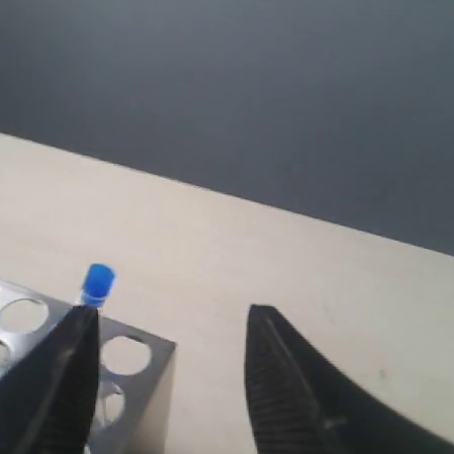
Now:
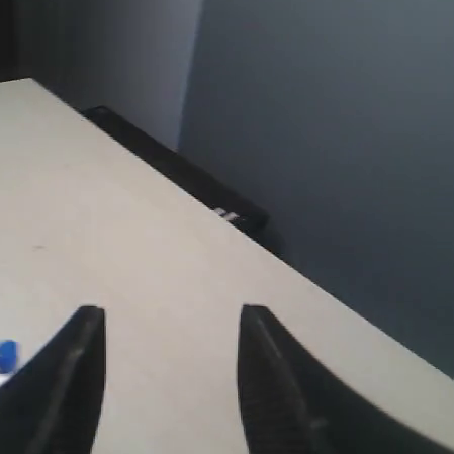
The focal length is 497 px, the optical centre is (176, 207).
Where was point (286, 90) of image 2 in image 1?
[36, 33]
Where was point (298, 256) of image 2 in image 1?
hidden
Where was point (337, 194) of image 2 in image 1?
[104, 116]
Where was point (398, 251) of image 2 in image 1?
[162, 148]
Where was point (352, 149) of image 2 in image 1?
[104, 70]
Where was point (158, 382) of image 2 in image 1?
out of view
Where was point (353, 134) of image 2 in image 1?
[101, 57]
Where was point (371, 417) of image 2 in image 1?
on the gripper
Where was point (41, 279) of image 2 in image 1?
out of view
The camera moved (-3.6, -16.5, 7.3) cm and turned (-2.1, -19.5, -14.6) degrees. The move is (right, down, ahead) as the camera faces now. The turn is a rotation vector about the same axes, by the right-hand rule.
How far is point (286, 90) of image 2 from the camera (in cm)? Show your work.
Same point in image 1: (36, 33)
Lens distortion: small
Corrected for the turn = (36, 33) rotated by (2.1, 19.5, 14.6) degrees = (256, 8)
Disparity in y = 8 − 90 = -82 px
Pixels from centre = 8 − 207 = -199 px
Depth = (focal length × move down − pixels from centre × move ahead) ÷ disparity = (497 × (-16.5) − (-199) × 7.3) ÷ (-82) = (-8200.5 − (-1452.7)) ÷ (-82) = -6747.8 ÷ (-82) = 82.3 cm
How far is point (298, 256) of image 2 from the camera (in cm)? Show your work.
Same point in image 1: hidden, so can't triangulate
Estimated depth ≈ 91.7 cm
